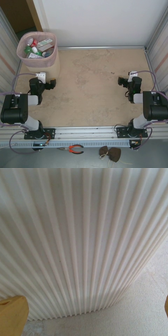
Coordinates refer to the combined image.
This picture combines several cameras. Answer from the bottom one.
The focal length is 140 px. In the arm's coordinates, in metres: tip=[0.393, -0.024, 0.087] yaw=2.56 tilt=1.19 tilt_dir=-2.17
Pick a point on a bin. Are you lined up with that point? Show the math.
Bin: pixel (88, 237)
Where the gripper would land if it went straight down: (92, 327)
Offset right in the image: about -0.005 m
Offset up in the image: about 0.011 m
Image right, in the arm's axes = (cos(yaw), sin(yaw)) = (cos(2.56), sin(2.56)) = (-0.836, 0.549)
Image up, in the arm's axes = (-sin(yaw), cos(yaw)) = (-0.549, -0.836)
Move = offset right * image right + offset up * image up = -0.005 * (-0.836, 0.549) + 0.011 * (-0.549, -0.836) = (-0.002, -0.012) m
New position = tip + move = (0.393, -0.024) + (-0.002, -0.012) = (0.391, -0.036) m
Distance to move = sqrt((-0.002)^2 + (-0.012)^2) = 0.012 m
Lined up (within 0.02 m)? 0.012 < 0.02, so yes
